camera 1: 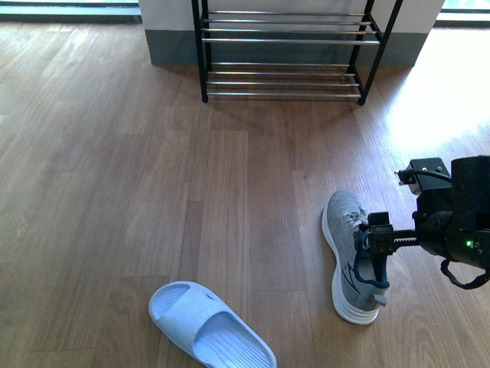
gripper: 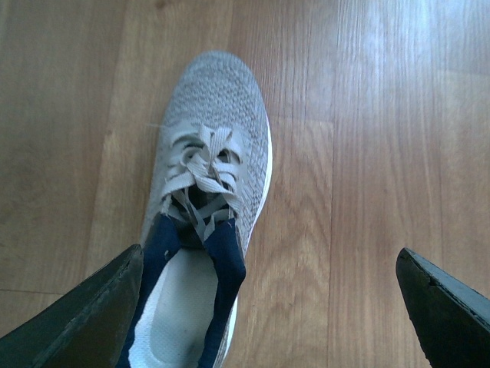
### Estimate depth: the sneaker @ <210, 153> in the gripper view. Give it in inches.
7.0 inches

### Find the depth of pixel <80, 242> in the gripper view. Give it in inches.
10.0 inches

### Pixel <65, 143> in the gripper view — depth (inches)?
10.5 inches

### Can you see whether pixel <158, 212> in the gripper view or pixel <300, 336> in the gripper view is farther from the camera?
pixel <300, 336> in the gripper view

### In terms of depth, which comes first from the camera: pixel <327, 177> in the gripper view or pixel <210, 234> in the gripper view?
pixel <210, 234> in the gripper view

